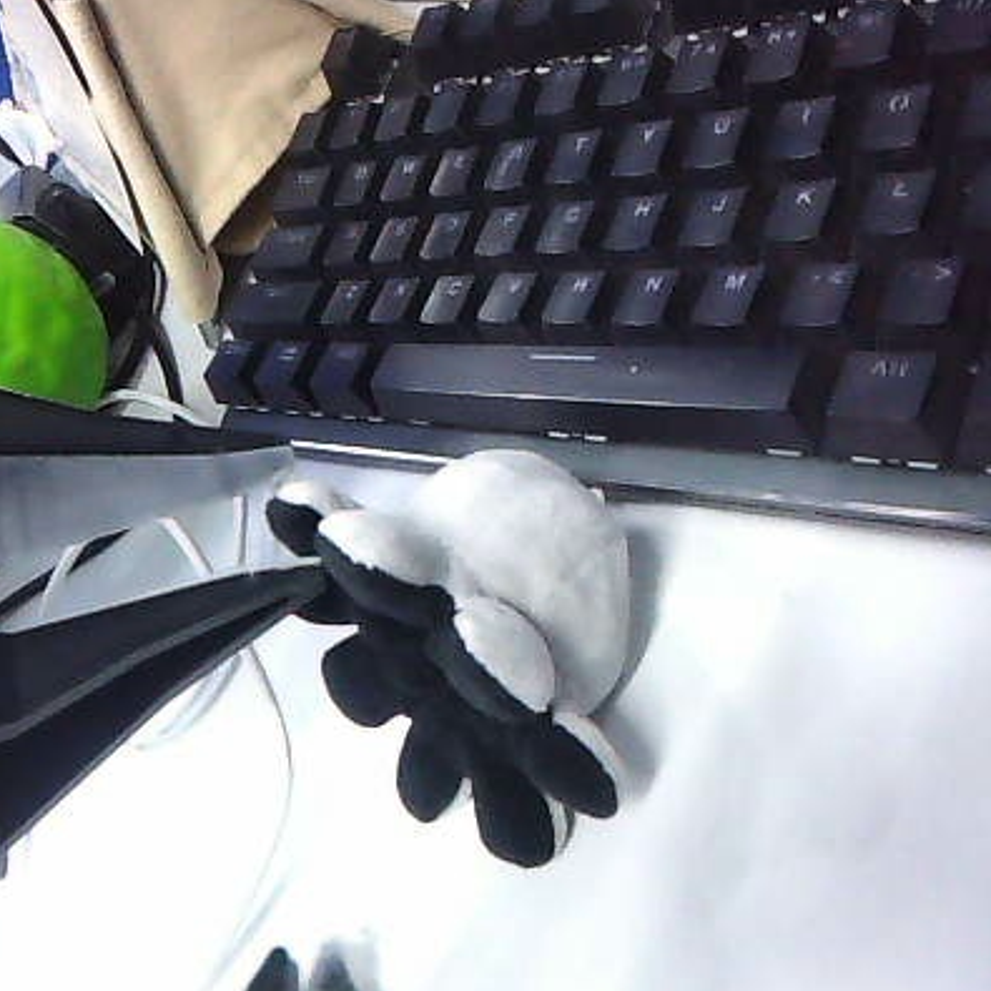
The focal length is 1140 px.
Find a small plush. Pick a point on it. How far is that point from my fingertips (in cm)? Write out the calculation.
Where the fingertips would meet: at (301, 957), depth ≈ 9.6 cm
Small plush: at (480, 593), depth ≈ 22.1 cm
Ahead = object depth - fingertip depth = 22.1 - 9.6 = 12.5 cm
Right of the fingertips ≈ 2.3 cm
Down from the fingertips ≈ -2.2 cm
Straight-line distance = √(ahead² + right² + down²) = √(12.5² + 2.3² + (-2.2)²) = 12.9 cm
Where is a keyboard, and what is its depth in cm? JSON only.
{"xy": [814, 227], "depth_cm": 22.4}
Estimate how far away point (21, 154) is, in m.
0.445
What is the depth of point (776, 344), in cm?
22.3
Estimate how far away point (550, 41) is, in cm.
30.0
